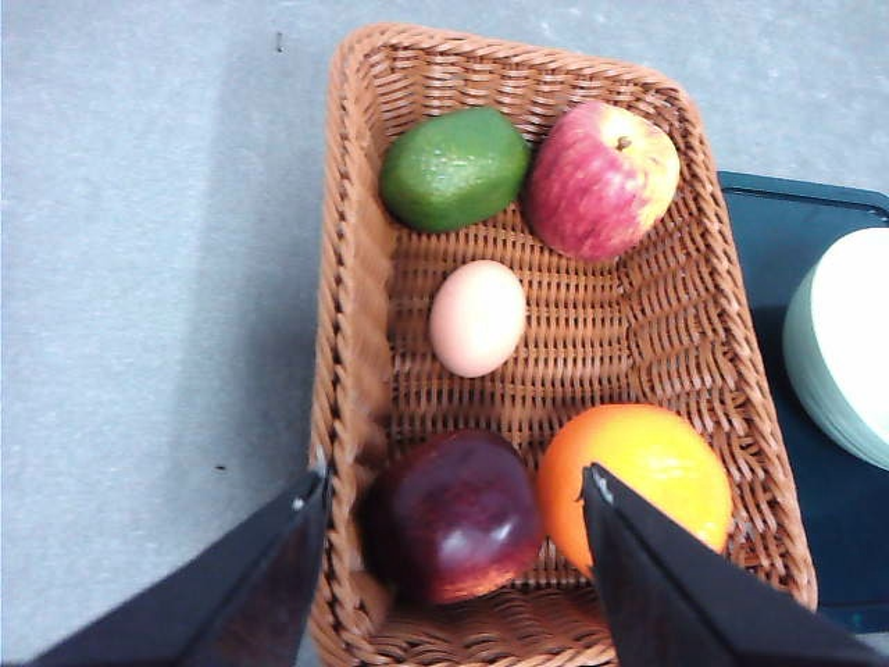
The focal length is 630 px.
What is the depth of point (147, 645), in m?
0.071
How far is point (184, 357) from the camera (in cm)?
29.3
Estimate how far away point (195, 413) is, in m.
0.285
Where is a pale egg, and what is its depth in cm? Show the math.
Position in the image: (475, 317)
Endpoints: (478, 260), (478, 377)
Apparent size = 377 − 260 = 117 px
True size ≈ 5.6 cm
Distance = focal length × true size / apparent size = 630 × 5.6 / 117 = 30.2 cm
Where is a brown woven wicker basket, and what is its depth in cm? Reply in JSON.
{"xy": [349, 349], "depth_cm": 24.4}
